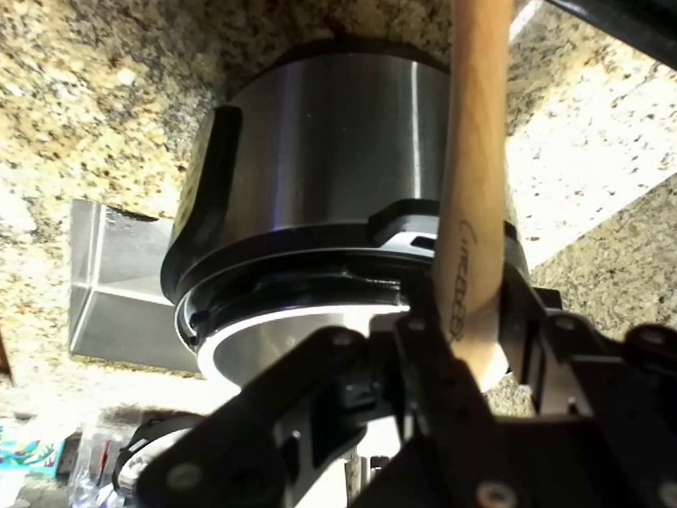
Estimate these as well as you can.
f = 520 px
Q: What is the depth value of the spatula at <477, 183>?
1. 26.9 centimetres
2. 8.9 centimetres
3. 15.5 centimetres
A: 3
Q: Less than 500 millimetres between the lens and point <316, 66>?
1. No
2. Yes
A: 2
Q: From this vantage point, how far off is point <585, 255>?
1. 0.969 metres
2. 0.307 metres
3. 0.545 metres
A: 3
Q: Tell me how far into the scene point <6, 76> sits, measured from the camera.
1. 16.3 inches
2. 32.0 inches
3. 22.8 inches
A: 1
